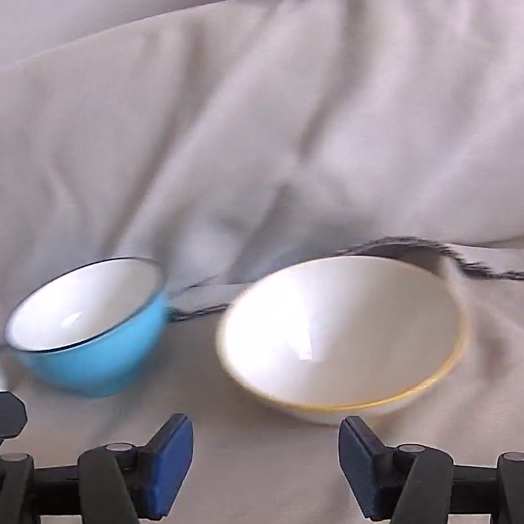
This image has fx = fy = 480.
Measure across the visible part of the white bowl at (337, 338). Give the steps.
Physical size ≈ 14.7 cm
Edges: (222, 363), (464, 313)
Size in pixels = √((464 - 222)² + (363 - 313)²) = 247 px
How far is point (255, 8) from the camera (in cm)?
36.2
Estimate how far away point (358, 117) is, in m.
0.393
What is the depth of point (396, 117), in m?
0.394
